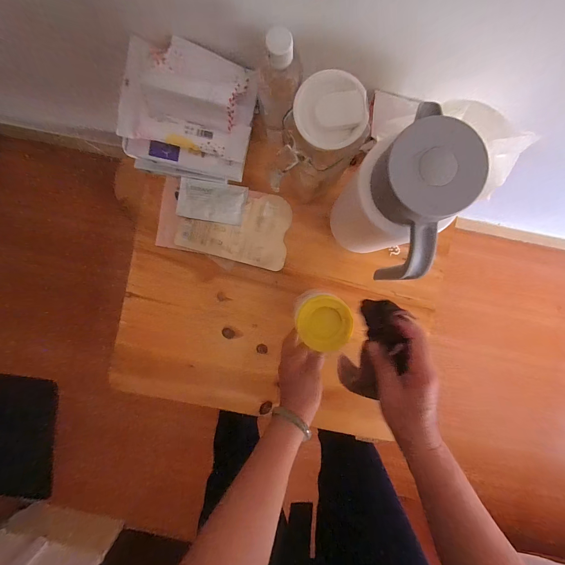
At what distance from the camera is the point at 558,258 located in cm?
101.0

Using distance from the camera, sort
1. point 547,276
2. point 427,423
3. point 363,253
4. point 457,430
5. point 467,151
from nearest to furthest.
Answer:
point 467,151, point 427,423, point 363,253, point 547,276, point 457,430

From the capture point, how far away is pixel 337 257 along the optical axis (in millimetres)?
493

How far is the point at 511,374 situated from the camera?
3.765ft

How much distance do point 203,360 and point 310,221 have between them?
32.2 centimetres

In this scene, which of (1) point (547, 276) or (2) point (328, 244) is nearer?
(2) point (328, 244)

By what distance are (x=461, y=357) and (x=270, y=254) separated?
1.108m

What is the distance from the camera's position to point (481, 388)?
1.178m

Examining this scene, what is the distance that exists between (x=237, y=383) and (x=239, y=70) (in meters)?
0.506

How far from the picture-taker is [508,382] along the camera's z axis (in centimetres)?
115.3

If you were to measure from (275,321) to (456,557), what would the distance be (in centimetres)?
36.5

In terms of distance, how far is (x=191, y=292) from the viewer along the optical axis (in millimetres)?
519

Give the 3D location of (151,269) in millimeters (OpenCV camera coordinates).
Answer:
(-242, -24, 510)

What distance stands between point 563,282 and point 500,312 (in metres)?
0.226

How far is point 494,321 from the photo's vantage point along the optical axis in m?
1.137

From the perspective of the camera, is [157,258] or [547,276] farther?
[547,276]

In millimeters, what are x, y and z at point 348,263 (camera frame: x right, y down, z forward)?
(118, -33, 489)

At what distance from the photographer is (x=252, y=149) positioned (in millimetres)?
466

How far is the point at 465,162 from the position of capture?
242 millimetres

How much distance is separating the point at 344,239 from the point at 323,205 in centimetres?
7.0

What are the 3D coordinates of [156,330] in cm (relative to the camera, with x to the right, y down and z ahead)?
(-23.6, 9.0, 51.7)

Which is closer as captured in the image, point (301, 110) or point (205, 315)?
point (301, 110)

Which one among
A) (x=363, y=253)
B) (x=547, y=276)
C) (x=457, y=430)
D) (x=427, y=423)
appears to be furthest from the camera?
(x=457, y=430)
